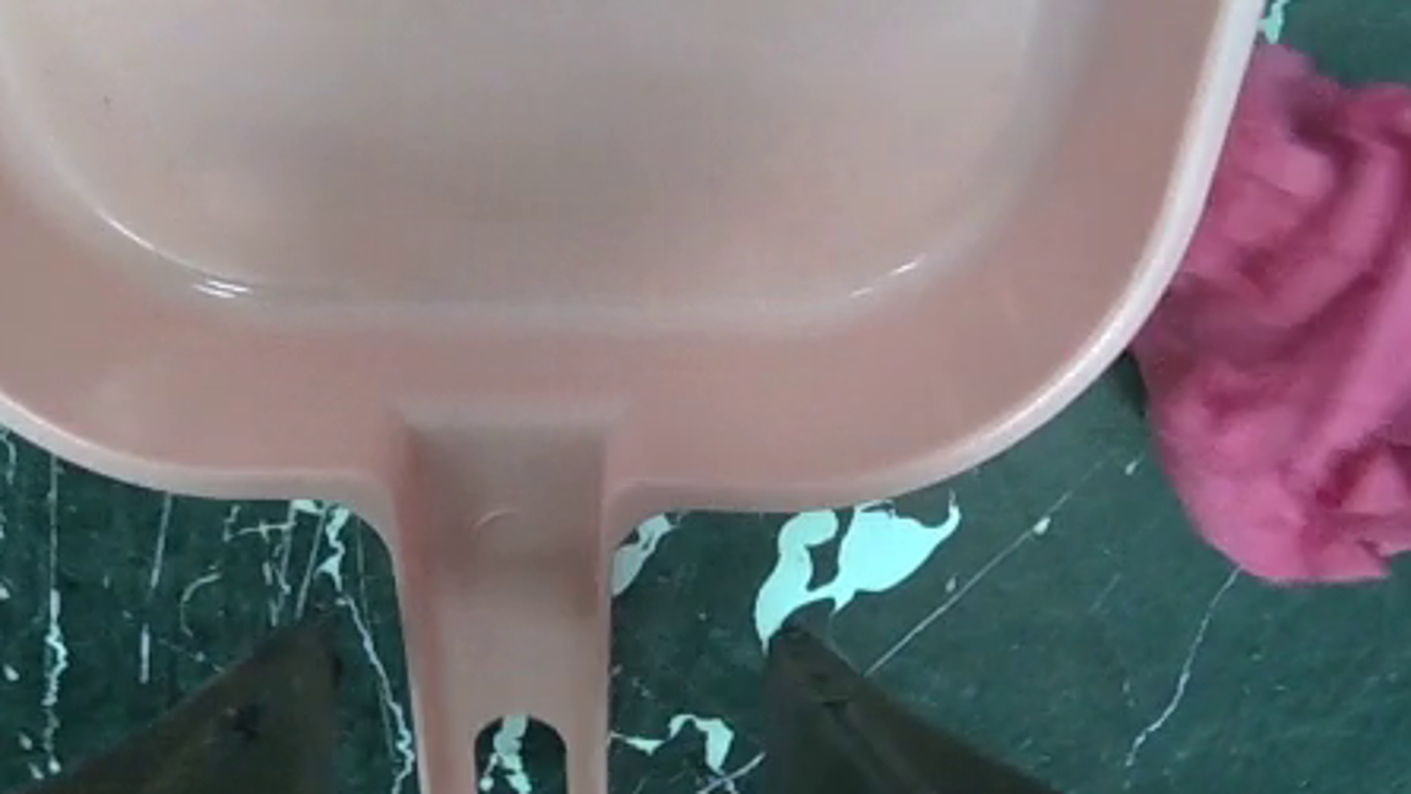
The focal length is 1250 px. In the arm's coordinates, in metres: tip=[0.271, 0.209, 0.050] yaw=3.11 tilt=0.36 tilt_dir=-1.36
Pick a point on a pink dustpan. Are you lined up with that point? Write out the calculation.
Pink dustpan: at (517, 134)
Where the gripper would land: (552, 612)
Gap right in the picture ≈ -0.007 m
Gap up in the picture ≈ 0.054 m
Picture right, in the arm's axes = (cos(yaw), sin(yaw)) = (cos(3.11), sin(3.11)) = (-1.000, 0.032)
Picture up, in the arm's axes = (-sin(yaw), cos(yaw)) = (-0.032, -1.000)
Move = gap right · picture right + gap up · picture up = -0.007 · (-1.000, 0.032) + 0.054 · (-0.032, -1.000) = (0.005, -0.054) m
New position = tip + move = (0.271, 0.209) + (0.005, -0.054) = (0.276, 0.155) m
Distance to move = √(0.005² + (-0.054)²) = 0.054 m
Lined up (within 0.02 m)? 0.054 ≥ 0.02, so no
